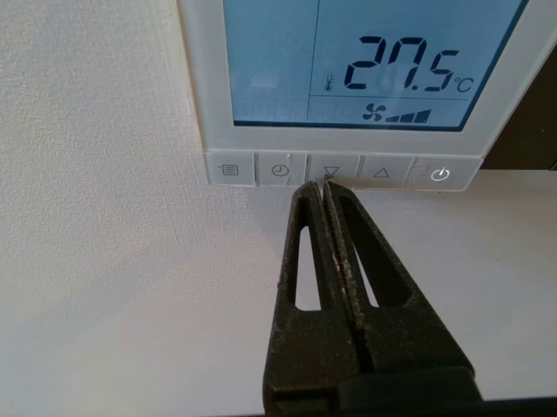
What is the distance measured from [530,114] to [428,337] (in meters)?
0.077

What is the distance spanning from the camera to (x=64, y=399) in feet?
1.367

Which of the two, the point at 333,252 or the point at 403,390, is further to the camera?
the point at 333,252

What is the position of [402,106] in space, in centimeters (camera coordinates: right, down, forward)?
(3.2, -2.7, 9.8)

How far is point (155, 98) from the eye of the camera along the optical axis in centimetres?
12.2

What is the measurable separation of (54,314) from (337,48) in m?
0.263

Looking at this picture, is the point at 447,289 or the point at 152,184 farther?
the point at 447,289

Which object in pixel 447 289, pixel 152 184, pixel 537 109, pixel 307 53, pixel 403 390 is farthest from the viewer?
pixel 447 289

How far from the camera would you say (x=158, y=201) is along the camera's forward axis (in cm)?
16.1

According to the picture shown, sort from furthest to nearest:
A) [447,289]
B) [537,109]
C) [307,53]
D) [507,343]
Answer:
[507,343] → [447,289] → [537,109] → [307,53]

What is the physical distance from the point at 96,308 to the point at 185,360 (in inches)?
4.28

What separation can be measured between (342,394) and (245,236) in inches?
4.71

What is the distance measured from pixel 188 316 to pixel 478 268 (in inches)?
7.13

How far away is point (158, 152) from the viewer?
139mm

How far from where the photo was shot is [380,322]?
0.079 m

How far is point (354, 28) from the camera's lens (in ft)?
0.274

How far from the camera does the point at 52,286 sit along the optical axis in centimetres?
22.2

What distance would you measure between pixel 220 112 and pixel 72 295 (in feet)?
0.634

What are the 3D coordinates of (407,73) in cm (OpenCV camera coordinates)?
(3.1, -3.3, 9.2)

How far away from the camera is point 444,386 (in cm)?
6.4

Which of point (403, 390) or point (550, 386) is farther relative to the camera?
point (550, 386)

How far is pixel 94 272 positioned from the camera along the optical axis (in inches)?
8.20

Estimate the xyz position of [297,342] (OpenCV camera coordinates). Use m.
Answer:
(0.004, 0.028, 0.077)
